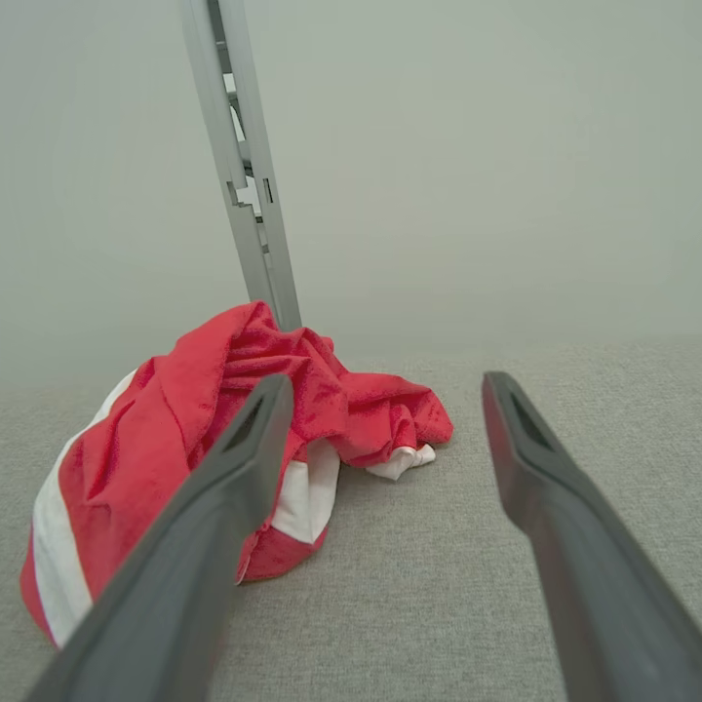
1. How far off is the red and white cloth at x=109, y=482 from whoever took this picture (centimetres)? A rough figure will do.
19 centimetres.
